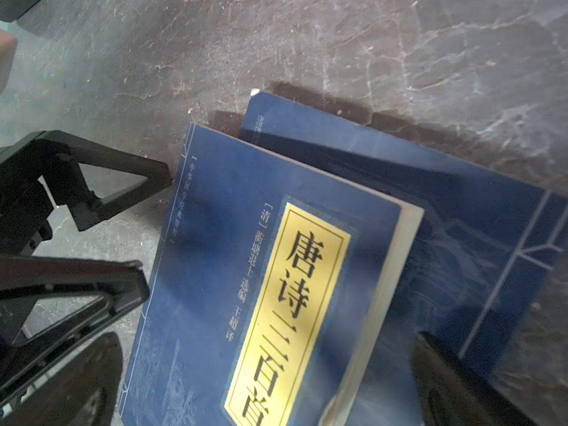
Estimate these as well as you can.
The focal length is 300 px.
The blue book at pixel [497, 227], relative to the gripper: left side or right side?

right

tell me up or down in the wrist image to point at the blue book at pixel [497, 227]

up

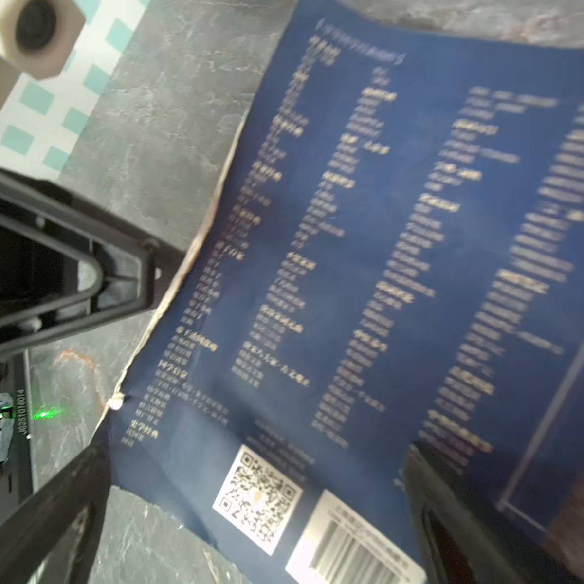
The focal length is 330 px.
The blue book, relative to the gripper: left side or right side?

right

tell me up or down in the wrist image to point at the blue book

up

